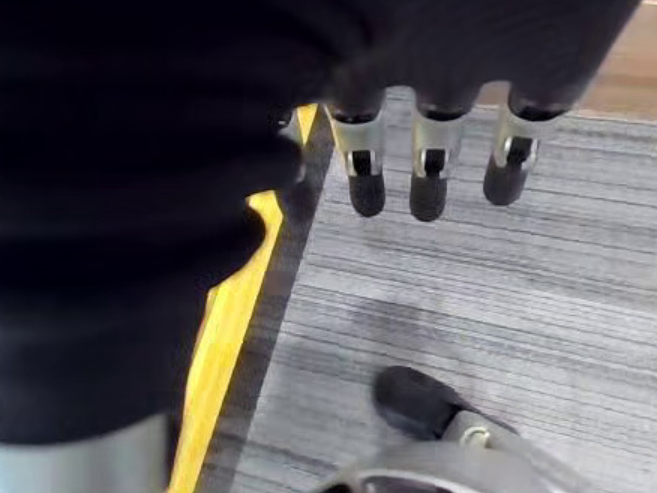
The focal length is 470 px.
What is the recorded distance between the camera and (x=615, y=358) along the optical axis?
21.97 inches

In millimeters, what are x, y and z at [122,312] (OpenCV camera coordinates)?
(-28, 9, 67)

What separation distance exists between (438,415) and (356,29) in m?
0.53

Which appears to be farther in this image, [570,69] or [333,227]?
[333,227]

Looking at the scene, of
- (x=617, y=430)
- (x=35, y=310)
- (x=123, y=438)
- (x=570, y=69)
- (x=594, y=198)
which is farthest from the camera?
(x=594, y=198)

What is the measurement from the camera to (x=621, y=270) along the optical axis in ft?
1.93

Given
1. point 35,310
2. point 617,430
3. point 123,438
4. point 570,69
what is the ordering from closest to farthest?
point 35,310 → point 570,69 → point 123,438 → point 617,430

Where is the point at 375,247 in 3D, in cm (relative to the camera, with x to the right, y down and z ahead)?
(6.6, 0.2, 65.2)

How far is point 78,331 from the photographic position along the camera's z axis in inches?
2.55

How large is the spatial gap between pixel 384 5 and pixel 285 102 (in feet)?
0.06

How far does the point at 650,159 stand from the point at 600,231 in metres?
0.13

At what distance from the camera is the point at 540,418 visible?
553mm

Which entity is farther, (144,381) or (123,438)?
(123,438)

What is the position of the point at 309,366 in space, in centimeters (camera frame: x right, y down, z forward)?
(-2.3, 15.5, 61.3)

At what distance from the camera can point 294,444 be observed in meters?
0.59

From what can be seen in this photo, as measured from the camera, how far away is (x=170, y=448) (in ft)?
0.32

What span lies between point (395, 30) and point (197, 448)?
0.43 metres

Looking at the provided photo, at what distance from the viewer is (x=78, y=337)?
0.07 metres

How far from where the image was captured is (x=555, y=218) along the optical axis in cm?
62.6

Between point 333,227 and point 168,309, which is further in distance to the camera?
point 333,227

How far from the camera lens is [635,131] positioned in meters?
0.64

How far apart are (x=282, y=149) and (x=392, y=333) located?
561 millimetres

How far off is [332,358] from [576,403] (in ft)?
0.99
